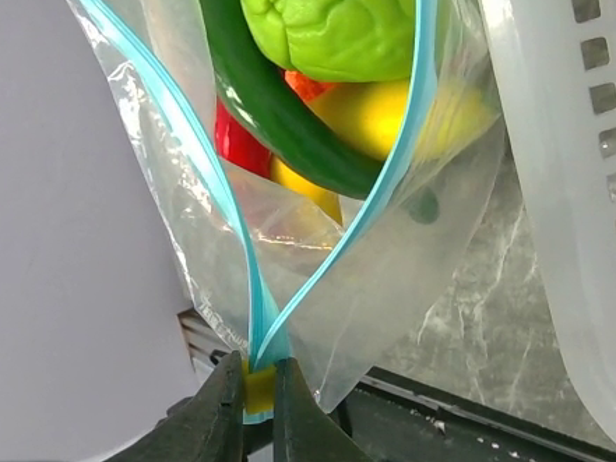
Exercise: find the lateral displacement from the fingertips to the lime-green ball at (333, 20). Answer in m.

right 0.020 m

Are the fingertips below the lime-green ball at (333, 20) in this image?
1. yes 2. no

1.

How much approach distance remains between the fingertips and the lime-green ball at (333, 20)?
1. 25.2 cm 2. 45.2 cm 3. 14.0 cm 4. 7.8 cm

4.

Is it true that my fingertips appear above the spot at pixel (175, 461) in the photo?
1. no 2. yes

2.

